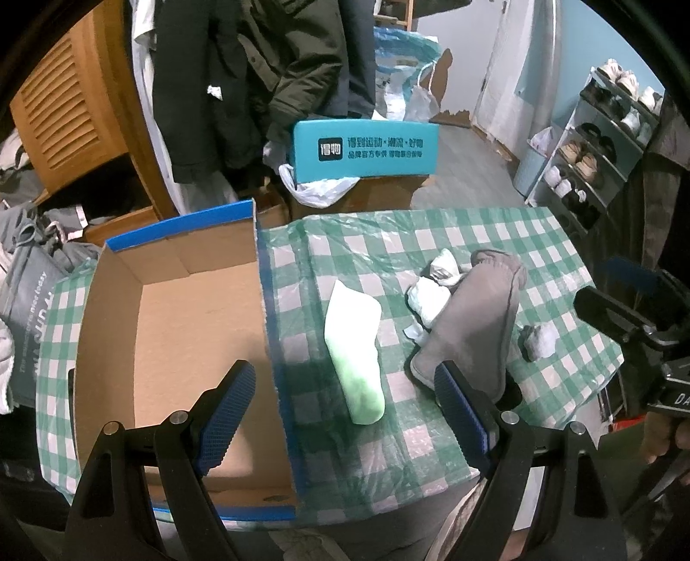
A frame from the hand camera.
Depth of the spot at pixel x=513, y=143 from the viewer?
A) 243.4 cm
B) 128.4 cm

B

How much distance lies between the teal shoebox at x=367, y=149 and the folded light green cloth at x=356, y=350, point to point?
A) 26.1 cm
B) 43.6 cm

B

The small grey-white balled sock at x=539, y=341 — depth?
A) 13.6 cm
B) 29.3 cm

B

depth of the folded light green cloth at x=356, y=350
A) 28.7 cm
B) 57.3 cm
C) 114.5 cm

A

Estimate the depth separation of the green checked tablecloth at x=496, y=242 relative to the crumpled white cloth at x=434, y=289.
A) 16.9 cm
B) 6.2 cm
C) 10.2 cm

C

I need the depth offset of the teal shoebox at x=367, y=149 relative to the open cardboard box at x=181, y=302, please.
A) 11.0 cm
B) 18.8 cm

B

Pick the farther one: the grey fabric pouch at x=479, y=319 or the spot at pixel x=411, y=146.
A) the spot at pixel x=411, y=146
B) the grey fabric pouch at x=479, y=319

A

What's the range from the camera to the spot at pixel x=184, y=264?
A) 48.6 cm
B) 32.3 cm

B

